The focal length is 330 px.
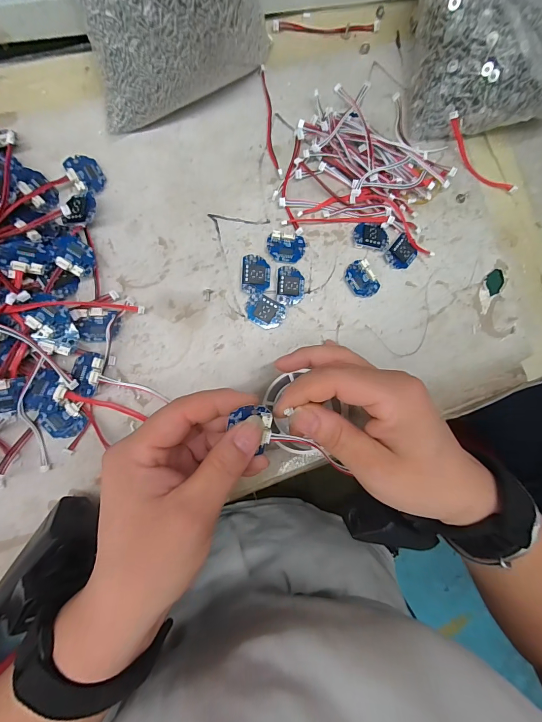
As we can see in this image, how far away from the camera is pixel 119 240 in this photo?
0.789ft

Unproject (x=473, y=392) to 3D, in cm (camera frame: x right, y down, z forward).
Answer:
(16.2, 2.5, 26.7)

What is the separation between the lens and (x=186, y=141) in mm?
254

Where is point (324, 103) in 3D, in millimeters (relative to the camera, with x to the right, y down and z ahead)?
(44, -208, 270)

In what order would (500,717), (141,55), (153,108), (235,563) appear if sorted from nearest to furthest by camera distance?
(500,717), (141,55), (153,108), (235,563)

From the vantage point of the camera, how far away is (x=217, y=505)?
0.489 feet

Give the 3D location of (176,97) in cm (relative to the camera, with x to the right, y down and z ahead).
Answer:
(-6.5, -18.2, 23.0)

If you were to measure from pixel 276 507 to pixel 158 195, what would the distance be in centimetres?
33.1

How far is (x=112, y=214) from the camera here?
0.242 metres

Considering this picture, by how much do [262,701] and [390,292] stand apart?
0.847 feet

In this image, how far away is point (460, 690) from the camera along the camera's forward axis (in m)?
0.157

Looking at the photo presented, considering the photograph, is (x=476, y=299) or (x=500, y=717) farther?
(x=476, y=299)

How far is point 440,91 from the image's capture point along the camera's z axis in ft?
0.852

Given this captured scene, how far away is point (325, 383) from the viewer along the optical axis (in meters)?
0.164

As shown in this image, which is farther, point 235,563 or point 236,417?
point 235,563

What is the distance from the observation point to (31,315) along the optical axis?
0.679 ft

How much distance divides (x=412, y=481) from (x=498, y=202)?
0.263 metres

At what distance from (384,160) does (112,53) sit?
200mm

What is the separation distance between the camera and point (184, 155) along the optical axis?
0.252 m

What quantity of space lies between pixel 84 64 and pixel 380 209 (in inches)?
9.59

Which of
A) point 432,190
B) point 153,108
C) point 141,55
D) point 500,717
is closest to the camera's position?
point 500,717

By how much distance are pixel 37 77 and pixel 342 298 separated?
0.274m
